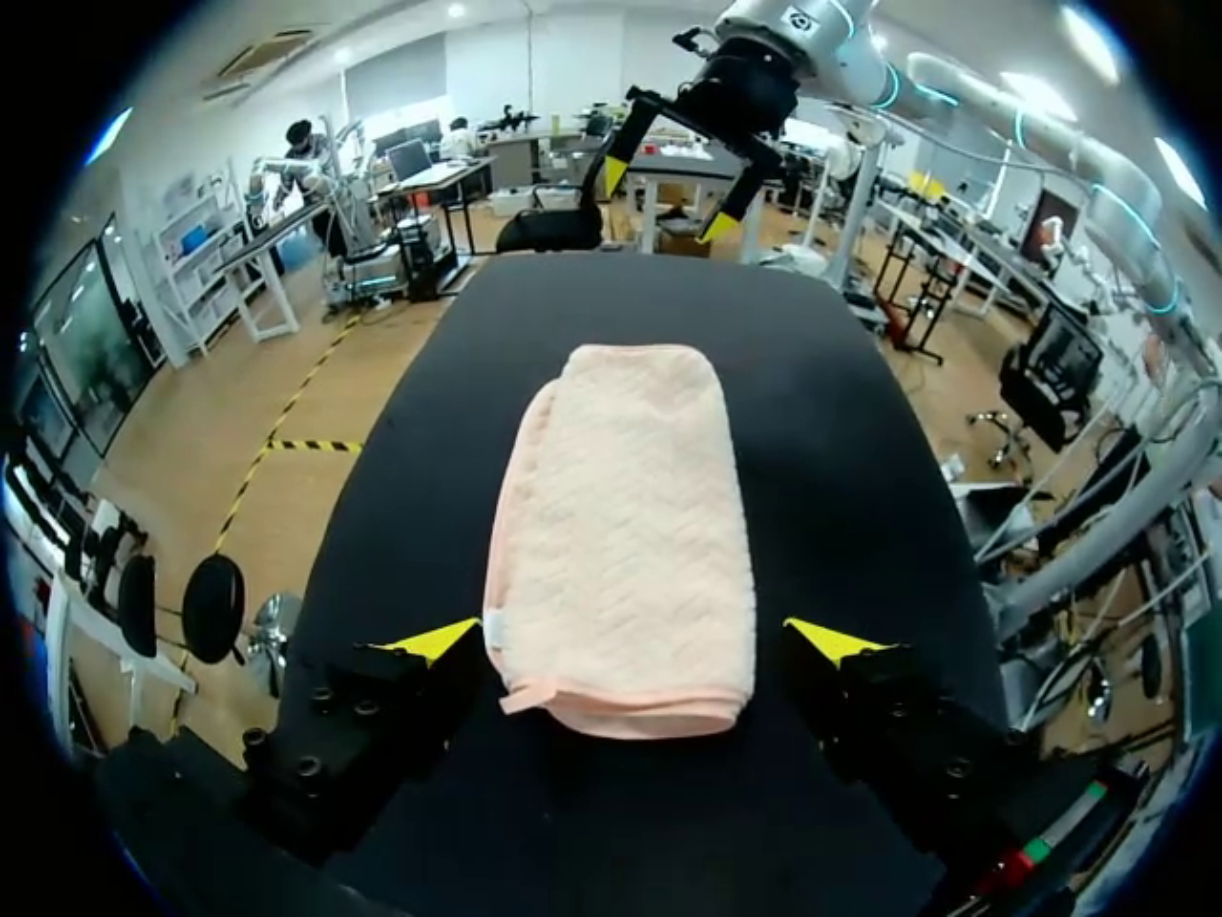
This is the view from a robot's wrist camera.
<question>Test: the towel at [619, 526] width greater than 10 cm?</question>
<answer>Yes.</answer>
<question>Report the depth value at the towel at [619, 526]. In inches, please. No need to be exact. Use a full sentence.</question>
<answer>Seen from the camera, the towel at [619, 526] lies at a depth of 12 in.</answer>
